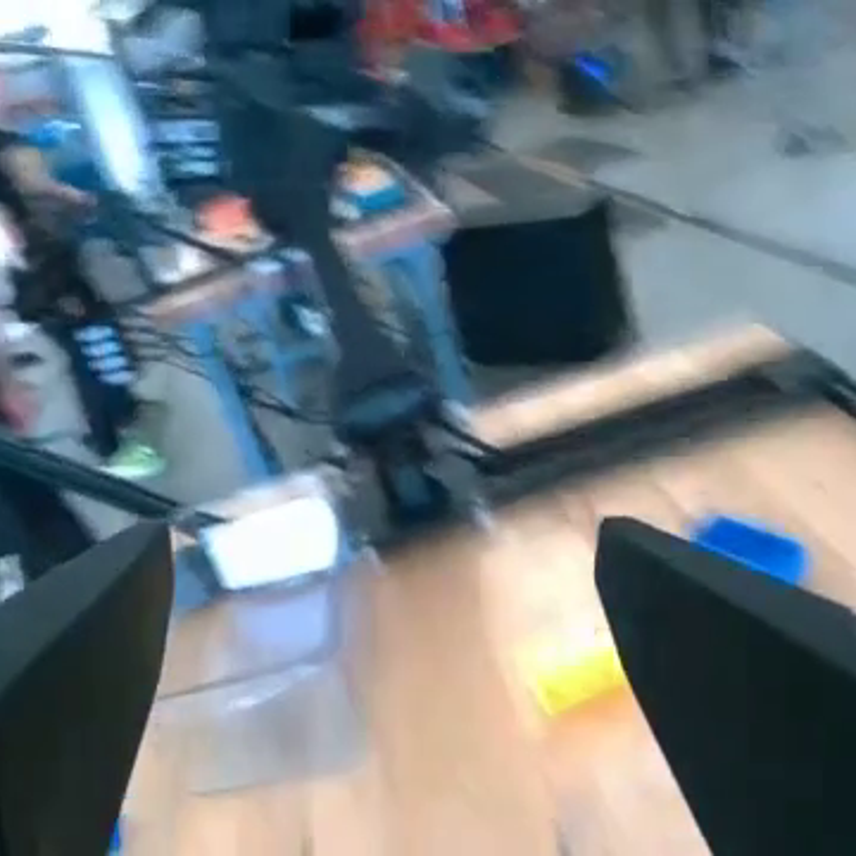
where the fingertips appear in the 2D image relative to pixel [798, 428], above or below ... below
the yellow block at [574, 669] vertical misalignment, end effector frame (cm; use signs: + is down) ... 26.6
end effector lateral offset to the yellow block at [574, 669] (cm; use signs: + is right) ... 14.9
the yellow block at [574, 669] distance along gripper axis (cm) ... 31.0
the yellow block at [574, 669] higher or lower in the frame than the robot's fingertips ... lower
